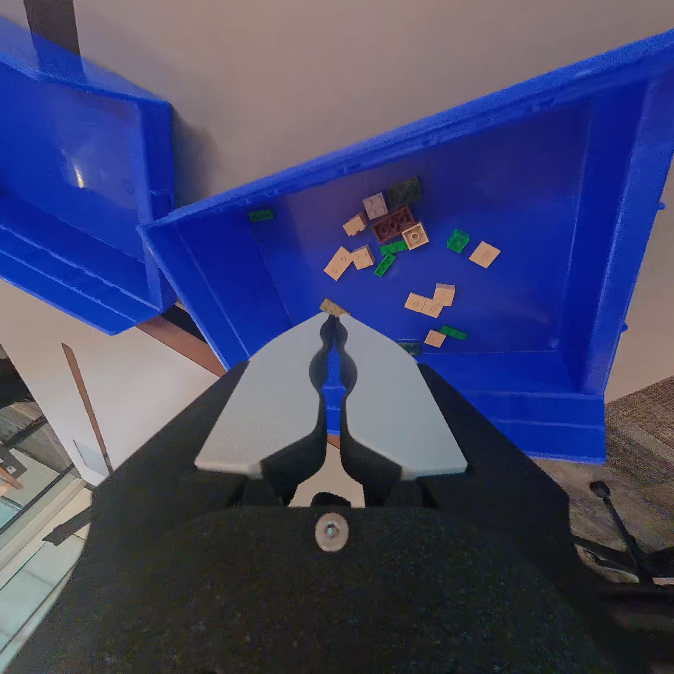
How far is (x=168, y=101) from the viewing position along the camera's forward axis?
0.775 ft

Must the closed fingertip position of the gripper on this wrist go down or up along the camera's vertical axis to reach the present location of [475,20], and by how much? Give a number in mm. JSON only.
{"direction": "up", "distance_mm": 168}

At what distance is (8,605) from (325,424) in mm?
8355

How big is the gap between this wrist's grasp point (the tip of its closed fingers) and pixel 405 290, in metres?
0.143

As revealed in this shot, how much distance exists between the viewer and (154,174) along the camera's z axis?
23.7 cm

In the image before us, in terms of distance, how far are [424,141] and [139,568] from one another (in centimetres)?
18.0

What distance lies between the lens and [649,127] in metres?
0.129

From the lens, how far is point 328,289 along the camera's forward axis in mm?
293

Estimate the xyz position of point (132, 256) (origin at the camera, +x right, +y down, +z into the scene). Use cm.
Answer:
(-25.9, -10.3, 35.8)

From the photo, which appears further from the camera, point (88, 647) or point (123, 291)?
point (123, 291)

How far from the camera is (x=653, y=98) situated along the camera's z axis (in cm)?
12.4

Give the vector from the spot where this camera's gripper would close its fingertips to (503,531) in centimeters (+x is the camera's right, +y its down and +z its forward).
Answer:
(3.3, 4.6, -9.0)

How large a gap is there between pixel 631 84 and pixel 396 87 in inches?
4.77

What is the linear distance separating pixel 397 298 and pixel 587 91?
17.2 cm

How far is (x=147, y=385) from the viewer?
0.437 meters

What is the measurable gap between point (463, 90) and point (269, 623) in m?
0.253

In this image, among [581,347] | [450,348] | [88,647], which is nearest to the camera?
[88,647]

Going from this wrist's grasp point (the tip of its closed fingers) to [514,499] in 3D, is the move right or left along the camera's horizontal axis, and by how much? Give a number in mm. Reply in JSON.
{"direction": "right", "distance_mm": 38}

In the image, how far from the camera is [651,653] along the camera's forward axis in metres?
0.961

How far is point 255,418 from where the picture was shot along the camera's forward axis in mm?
74

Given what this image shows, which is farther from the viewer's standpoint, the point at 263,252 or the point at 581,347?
the point at 263,252

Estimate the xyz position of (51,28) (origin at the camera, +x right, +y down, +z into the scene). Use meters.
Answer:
(-0.234, -0.253, 0.231)

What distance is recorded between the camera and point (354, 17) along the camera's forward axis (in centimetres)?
17.3

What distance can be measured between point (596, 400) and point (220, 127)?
369 mm

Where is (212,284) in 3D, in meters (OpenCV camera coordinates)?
(-0.106, -0.045, 0.242)

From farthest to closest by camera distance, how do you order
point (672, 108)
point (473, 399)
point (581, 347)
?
point (473, 399) > point (581, 347) > point (672, 108)

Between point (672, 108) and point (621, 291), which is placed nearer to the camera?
point (672, 108)
